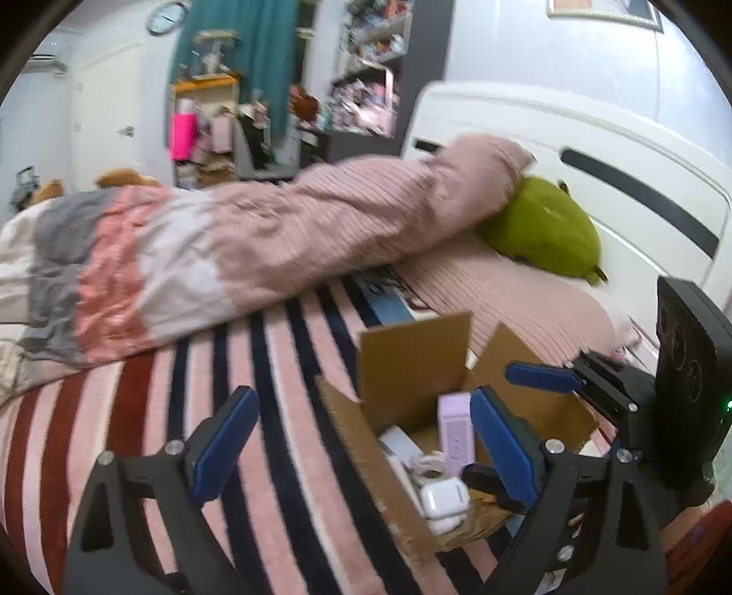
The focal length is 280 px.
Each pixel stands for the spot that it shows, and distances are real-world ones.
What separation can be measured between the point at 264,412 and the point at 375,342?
204 millimetres

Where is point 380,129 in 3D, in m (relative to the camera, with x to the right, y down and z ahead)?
(0.084, -0.958, 1.274)

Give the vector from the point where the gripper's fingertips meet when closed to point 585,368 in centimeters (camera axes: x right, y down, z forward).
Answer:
(15.8, 0.7, 2.2)

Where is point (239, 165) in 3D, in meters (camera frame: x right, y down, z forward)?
(-0.827, -0.950, 1.539)

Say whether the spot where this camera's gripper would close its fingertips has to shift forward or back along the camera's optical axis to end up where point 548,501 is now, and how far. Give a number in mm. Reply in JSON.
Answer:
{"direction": "back", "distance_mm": 82}

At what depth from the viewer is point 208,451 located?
0.231 feet

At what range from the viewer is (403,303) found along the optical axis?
1.843 ft

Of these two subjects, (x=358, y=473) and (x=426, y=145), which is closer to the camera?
(x=358, y=473)

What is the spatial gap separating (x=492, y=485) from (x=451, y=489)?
0.549ft

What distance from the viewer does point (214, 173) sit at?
2016 millimetres

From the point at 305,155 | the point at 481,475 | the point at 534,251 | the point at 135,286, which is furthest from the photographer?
the point at 305,155

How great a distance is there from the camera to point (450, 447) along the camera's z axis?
27.1 cm

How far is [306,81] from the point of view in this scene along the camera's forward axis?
200.4cm

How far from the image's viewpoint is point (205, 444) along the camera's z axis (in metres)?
0.072

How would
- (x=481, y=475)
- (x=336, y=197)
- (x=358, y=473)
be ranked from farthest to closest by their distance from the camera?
(x=336, y=197)
(x=358, y=473)
(x=481, y=475)

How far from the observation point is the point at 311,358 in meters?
0.424

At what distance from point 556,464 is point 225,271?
0.472 metres

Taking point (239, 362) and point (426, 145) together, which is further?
point (426, 145)

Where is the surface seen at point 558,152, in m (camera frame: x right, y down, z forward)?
(0.562, -0.457, 0.572)

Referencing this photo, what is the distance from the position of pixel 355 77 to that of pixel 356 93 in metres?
0.270

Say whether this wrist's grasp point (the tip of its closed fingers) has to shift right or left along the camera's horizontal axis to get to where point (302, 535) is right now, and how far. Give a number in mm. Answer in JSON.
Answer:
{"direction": "left", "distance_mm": 65}

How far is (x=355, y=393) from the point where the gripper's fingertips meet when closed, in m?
0.264

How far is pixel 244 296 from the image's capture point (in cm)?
42.9

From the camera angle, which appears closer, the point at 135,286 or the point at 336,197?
the point at 135,286

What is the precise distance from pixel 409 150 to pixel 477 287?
41.58 inches

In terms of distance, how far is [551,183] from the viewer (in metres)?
0.550

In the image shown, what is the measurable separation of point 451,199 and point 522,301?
0.242 m
